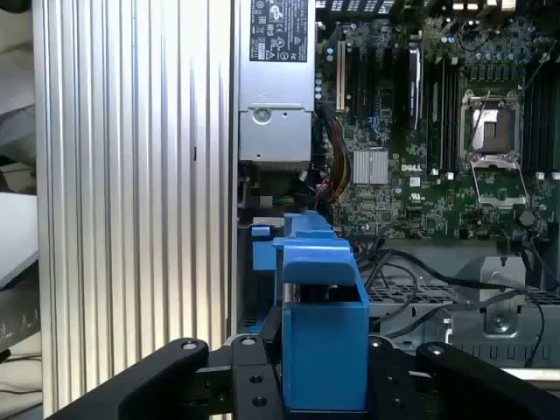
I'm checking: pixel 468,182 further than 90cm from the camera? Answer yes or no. no
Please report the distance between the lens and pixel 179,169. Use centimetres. about 46.8cm
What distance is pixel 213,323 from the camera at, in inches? about 18.6in
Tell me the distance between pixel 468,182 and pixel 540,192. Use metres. about 0.096m
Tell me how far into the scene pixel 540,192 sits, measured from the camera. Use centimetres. about 44.8cm
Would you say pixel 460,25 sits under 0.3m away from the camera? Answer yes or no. no
